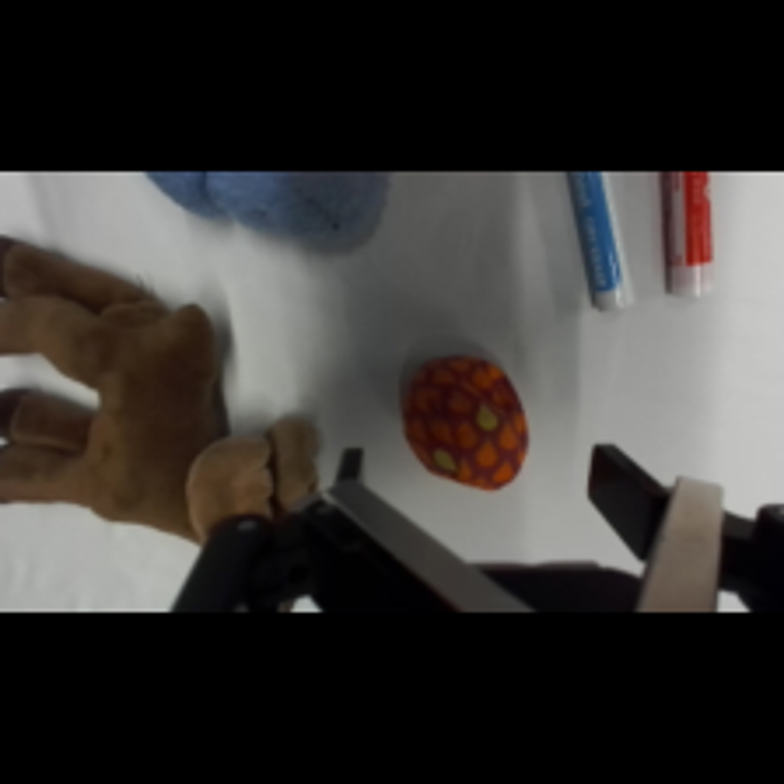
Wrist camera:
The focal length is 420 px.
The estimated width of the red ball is 6.2 centimeters.
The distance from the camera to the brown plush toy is 18.9 centimeters.
